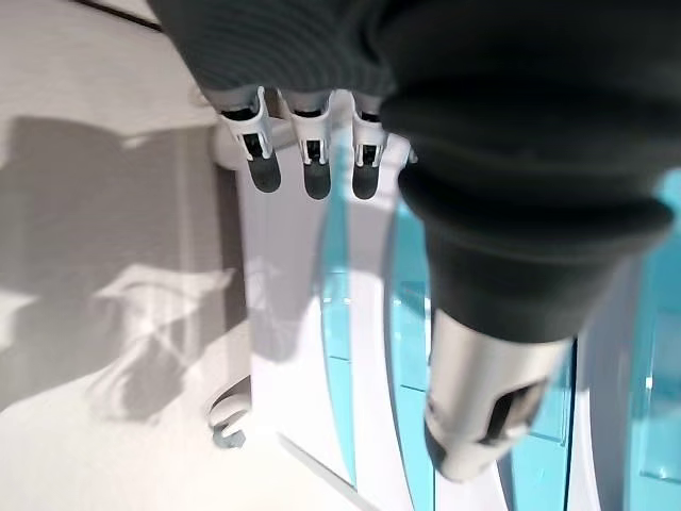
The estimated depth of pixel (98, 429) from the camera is 24.0 in.
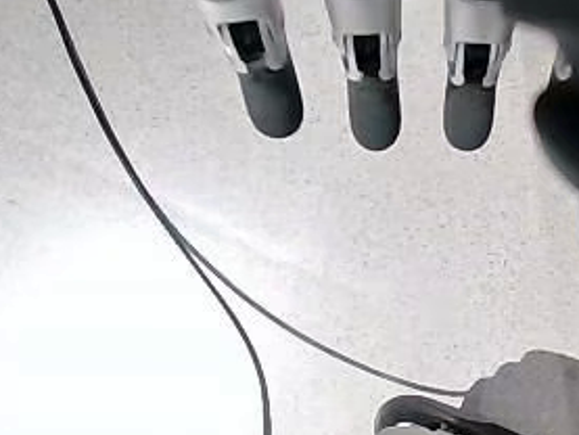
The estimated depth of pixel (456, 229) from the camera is 25.2 in.
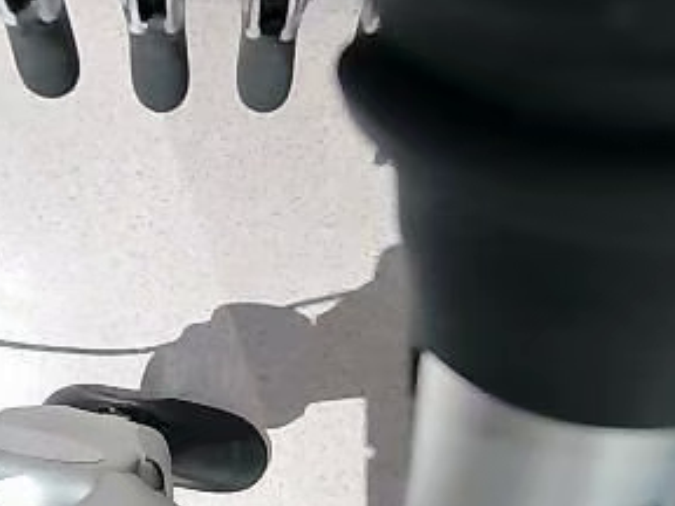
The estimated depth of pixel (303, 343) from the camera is 27.0 in.
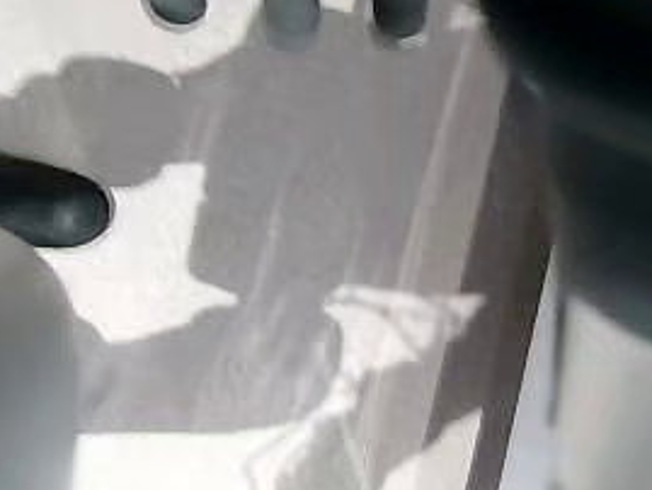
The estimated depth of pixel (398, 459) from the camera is 31.9 in.
